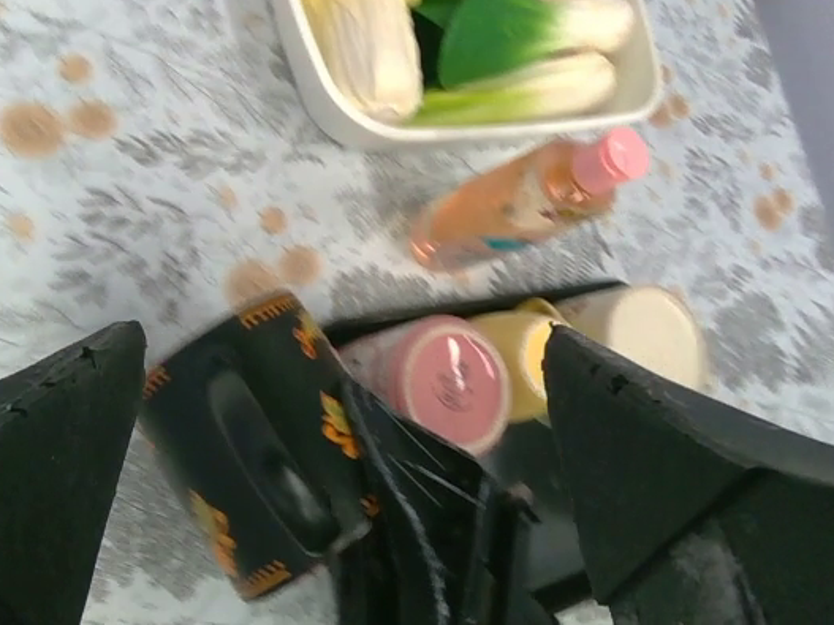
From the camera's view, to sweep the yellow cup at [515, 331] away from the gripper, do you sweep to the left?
no
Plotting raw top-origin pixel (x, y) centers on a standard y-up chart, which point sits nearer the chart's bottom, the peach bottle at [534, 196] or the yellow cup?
the peach bottle
